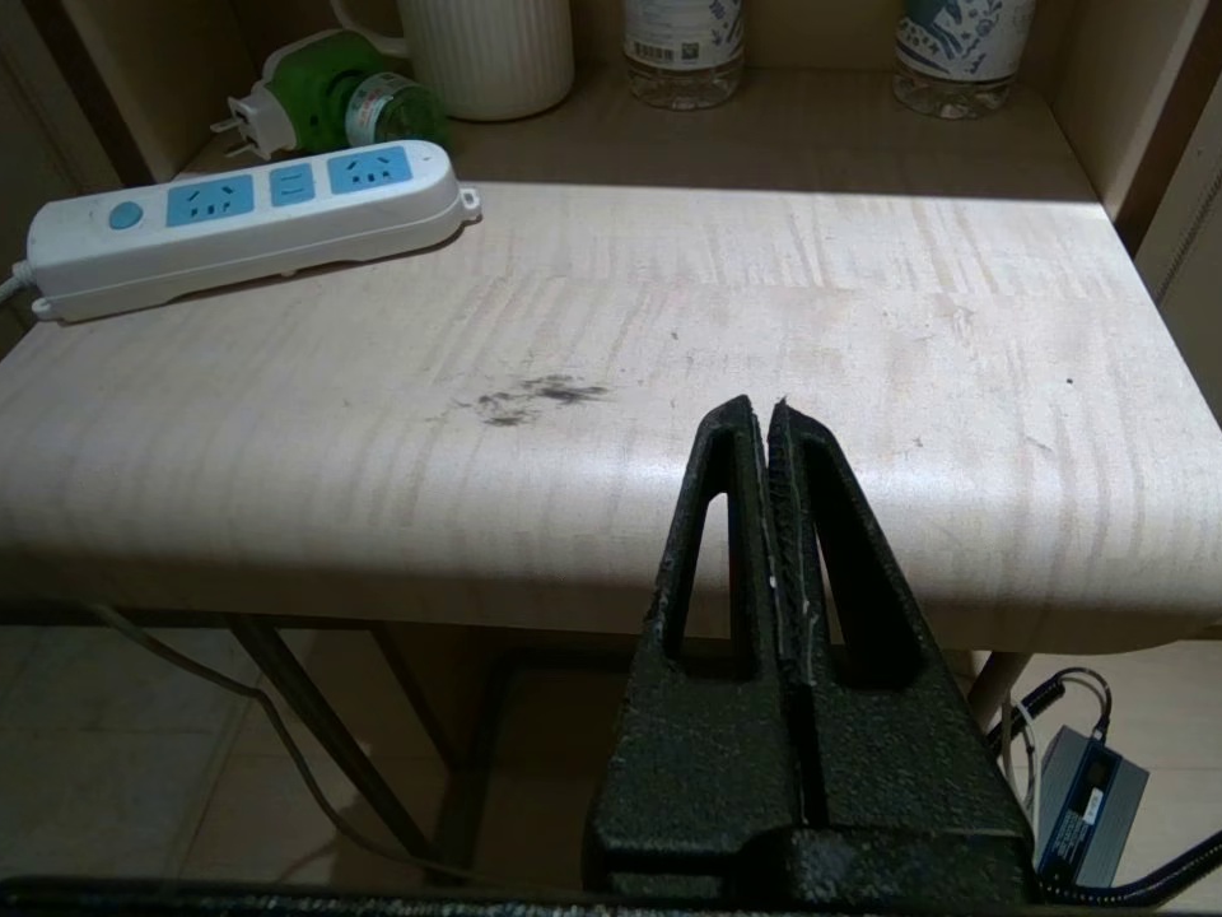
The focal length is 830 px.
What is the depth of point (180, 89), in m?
0.44
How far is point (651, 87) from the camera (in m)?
0.47
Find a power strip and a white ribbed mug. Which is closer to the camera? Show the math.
Power strip: pixel (131, 246), depth ≈ 32.8 cm
White ribbed mug: pixel (488, 49), depth ≈ 44.1 cm
Compare the depths: 32.8 < 44.1
Answer: power strip
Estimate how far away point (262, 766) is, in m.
1.01
